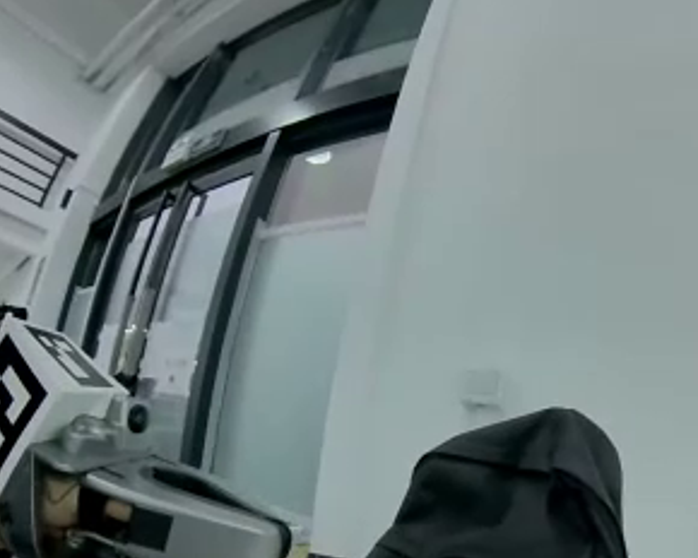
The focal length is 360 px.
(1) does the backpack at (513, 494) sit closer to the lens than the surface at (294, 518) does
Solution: yes
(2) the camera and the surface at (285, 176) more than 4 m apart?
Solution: no
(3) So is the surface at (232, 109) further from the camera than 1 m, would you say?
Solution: yes
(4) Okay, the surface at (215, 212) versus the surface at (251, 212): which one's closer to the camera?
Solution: In the depth comparison of the surface at (215, 212) and the surface at (251, 212), the closer one is the surface at (251, 212).
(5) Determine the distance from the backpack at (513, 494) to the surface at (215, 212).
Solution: The estimated distance from the surface at (215, 212) to the backpack at (513, 494) is 2.14 m.
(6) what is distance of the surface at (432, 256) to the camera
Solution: The estimated depth of the surface at (432, 256) from the camera is 0.87 m.
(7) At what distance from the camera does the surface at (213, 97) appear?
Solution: Measured from the camera, the surface at (213, 97) is 3.27 m away.
